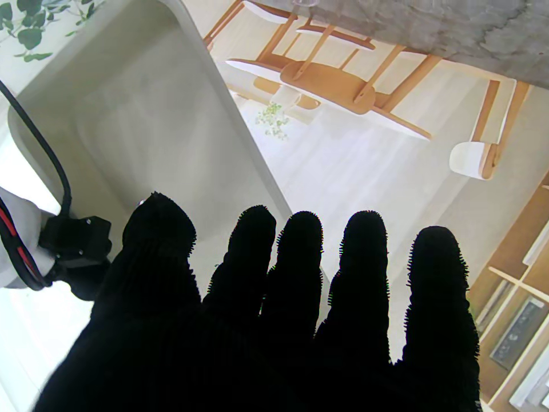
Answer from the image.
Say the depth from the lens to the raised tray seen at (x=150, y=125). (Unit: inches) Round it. Roughly 12 inches.
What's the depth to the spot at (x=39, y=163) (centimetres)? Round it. Depth: 29 centimetres.
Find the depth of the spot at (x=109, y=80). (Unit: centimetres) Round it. Estimated at 28 centimetres.
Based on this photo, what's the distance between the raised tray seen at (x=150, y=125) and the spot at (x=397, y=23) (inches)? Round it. Straight line: 14 inches.
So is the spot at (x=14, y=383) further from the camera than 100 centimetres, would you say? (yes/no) No
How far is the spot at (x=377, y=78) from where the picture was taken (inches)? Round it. Roughly 18 inches from the viewpoint.
